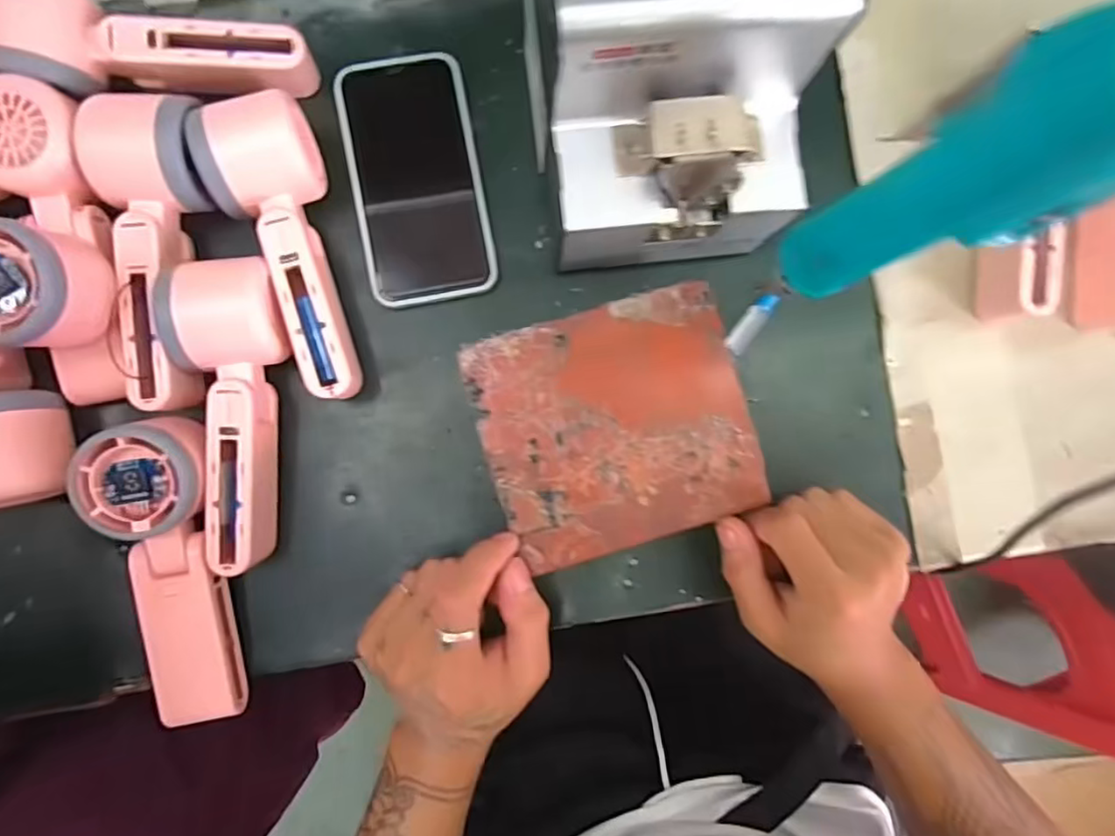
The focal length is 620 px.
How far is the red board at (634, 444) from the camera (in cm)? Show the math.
Opposite edges: (488, 466), (743, 387)
Real size across the line of sight: about 14.6 cm
Apparent size = sqrt((743 - 488)^2 + (466 - 387)^2) = 267 px
Distance from the camera = focal length * real size / apparent size = 620 * 14.6 / 267 = 33.9 cm
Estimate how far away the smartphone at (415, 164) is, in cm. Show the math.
Opposite edges: (391, 58), (437, 302)
Real size across the line of sight: about 14.9 cm
Apparent size = sqrt((437 - 391)^2 + (302 - 58)^2) = 248 px
Distance from the camera = focal length * real size / apparent size = 620 * 14.9 / 248 = 37.2 cm
